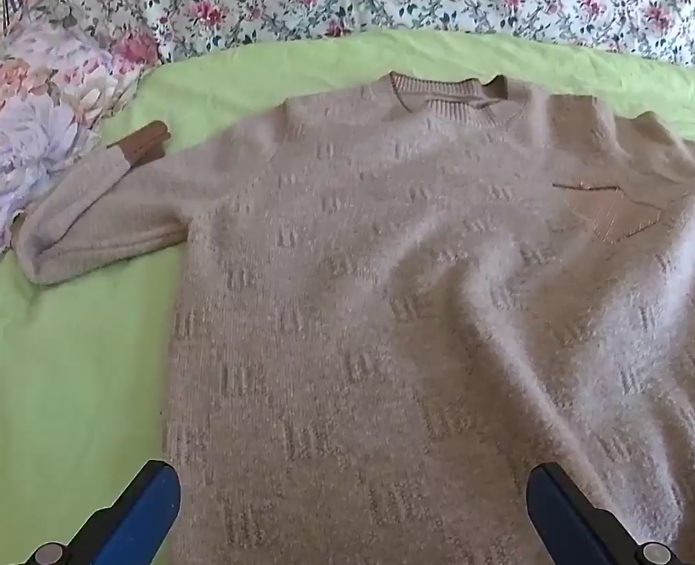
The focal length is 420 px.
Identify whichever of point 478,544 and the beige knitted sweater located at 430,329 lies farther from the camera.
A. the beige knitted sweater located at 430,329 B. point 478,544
A
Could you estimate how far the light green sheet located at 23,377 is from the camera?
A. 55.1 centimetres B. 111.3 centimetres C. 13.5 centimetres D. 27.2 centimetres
D
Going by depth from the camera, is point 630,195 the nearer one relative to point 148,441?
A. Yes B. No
B
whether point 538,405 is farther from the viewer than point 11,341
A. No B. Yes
A
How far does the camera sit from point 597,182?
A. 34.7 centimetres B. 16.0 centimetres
A
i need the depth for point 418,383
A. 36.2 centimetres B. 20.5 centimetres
B
